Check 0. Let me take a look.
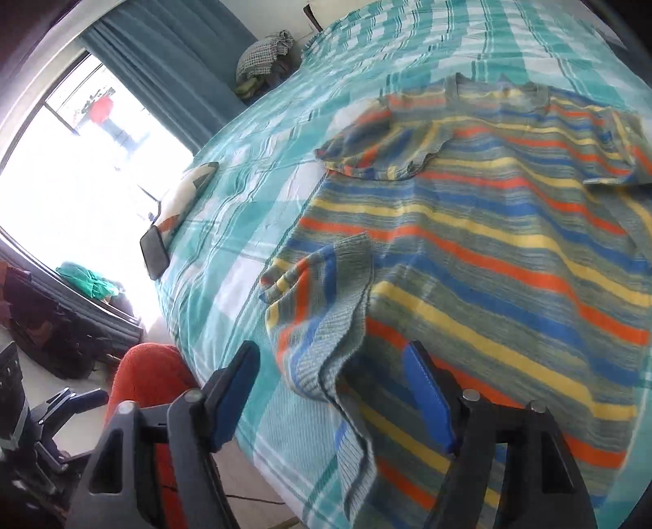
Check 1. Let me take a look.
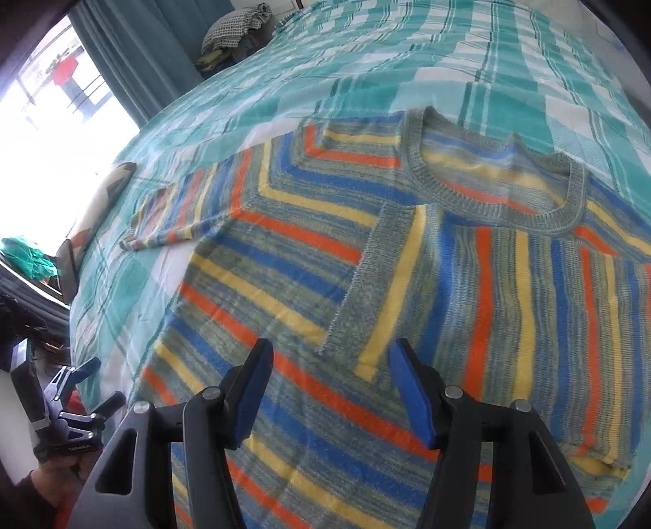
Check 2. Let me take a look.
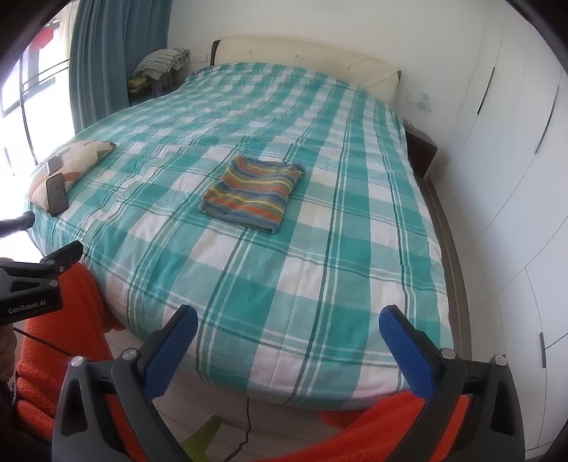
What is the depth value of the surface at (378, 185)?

0.614 m.

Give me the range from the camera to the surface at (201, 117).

0.861 m.

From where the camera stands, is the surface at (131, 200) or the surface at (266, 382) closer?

The surface at (266, 382).

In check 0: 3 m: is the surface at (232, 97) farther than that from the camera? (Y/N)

N.

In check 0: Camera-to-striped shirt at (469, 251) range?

0.153 m.

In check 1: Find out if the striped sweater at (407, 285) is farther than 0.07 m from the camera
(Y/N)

Y.

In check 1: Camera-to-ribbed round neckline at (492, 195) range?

0.134 m.

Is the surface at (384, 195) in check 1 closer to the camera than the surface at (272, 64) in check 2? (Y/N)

Y.

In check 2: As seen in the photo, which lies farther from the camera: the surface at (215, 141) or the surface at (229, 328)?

The surface at (215, 141).

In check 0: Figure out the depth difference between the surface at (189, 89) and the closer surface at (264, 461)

1.098 m.

